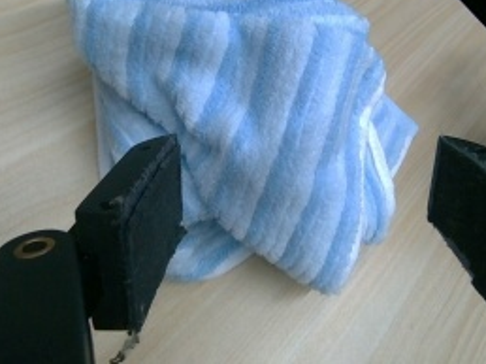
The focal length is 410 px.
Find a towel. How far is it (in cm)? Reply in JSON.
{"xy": [249, 110], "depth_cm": 16.8}
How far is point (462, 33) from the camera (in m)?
0.389
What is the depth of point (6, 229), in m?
0.172
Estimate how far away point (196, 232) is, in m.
0.191
